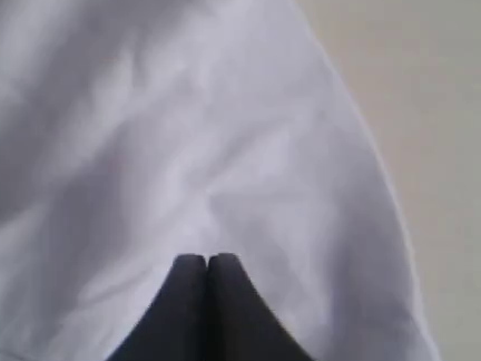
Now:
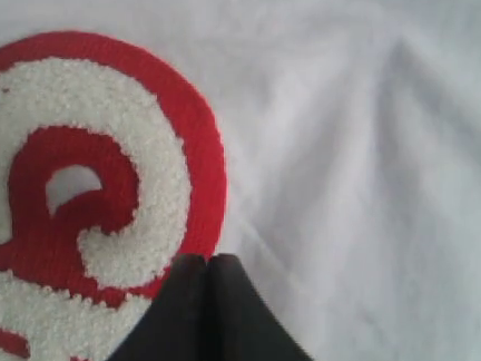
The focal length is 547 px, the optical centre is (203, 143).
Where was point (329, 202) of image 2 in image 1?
out of view
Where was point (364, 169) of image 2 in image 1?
out of view
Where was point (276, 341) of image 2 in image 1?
on the gripper
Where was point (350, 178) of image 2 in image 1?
out of view
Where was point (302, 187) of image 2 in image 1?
out of view
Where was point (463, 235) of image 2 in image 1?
out of view
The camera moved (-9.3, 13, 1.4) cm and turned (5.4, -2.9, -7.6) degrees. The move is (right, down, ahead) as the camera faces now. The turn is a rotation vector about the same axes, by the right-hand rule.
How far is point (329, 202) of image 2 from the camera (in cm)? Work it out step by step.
Same point in image 1: out of view, so can't triangulate
Estimated depth ≈ 14.8 cm
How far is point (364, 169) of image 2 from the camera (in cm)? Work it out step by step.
Same point in image 1: out of view, so can't triangulate
Estimated depth ≈ 14.7 cm
